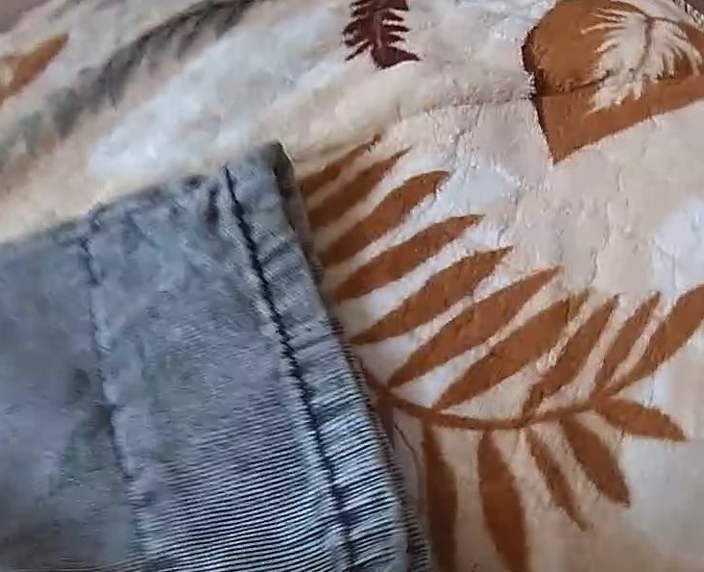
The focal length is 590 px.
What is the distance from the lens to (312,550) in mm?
122

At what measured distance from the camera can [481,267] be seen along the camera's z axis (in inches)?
7.00

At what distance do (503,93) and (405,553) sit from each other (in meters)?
0.18

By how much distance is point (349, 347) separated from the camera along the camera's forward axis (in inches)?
6.23

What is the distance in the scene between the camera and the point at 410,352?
0.532 feet

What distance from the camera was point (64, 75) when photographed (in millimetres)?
287

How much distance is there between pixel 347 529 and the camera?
12.4 cm

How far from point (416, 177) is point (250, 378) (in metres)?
0.09

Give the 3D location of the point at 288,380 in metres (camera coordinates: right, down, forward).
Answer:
(-0.016, 0.024, 0.151)

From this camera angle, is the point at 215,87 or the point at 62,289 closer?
the point at 62,289

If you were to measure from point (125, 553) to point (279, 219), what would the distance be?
0.11 meters

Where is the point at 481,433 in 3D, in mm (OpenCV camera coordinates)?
(33, 37, 146)

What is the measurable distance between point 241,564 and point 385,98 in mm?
178

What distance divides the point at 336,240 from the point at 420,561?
10.2cm

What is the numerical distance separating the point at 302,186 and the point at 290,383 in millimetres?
80

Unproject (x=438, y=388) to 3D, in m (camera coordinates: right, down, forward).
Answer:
(0.023, 0.027, 0.155)

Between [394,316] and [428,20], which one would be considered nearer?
[394,316]

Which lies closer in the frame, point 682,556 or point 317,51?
point 682,556

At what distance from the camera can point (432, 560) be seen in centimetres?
12.7

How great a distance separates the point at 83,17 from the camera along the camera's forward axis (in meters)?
0.34

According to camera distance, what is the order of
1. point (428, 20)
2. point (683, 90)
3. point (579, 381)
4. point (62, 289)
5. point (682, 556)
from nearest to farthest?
point (682, 556) < point (579, 381) < point (62, 289) < point (683, 90) < point (428, 20)

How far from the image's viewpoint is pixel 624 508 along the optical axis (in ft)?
0.42

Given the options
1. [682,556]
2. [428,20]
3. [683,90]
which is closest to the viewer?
[682,556]
